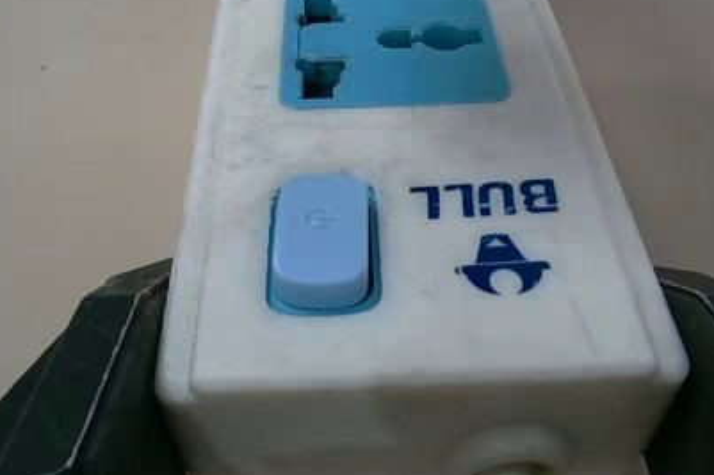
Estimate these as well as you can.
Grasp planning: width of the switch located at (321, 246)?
0.011 meters
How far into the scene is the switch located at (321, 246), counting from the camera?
0.076 meters
